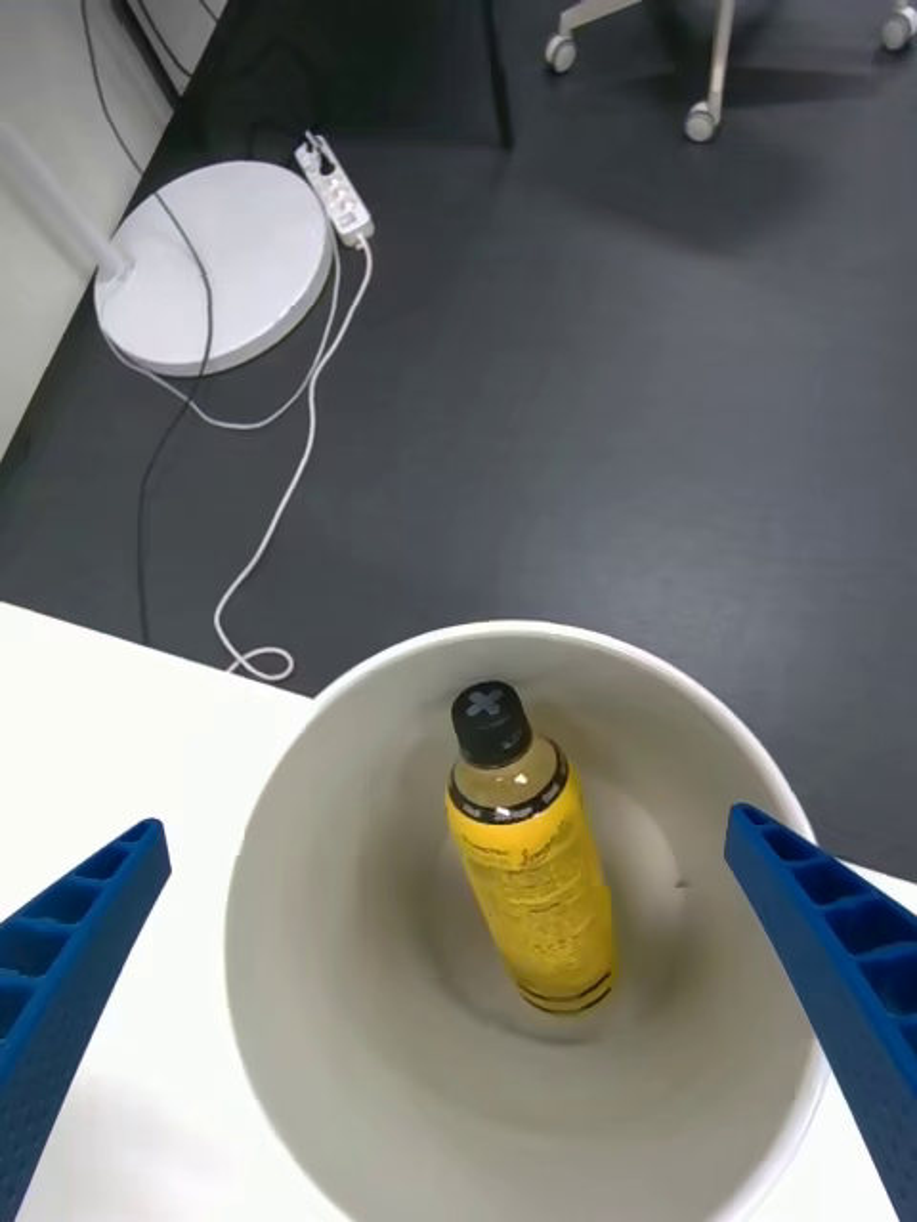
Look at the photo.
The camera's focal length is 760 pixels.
Operator: If you could just squeeze the black cap near column 491, row 722 through an opening, would the bottle near column 516, row 816 make it through that same opening?
Robot: No
Operator: Which one could be packed into the other's tight-fitting case, the black cap near column 491, row 722 or the bottle near column 516, row 816?
Robot: The black cap
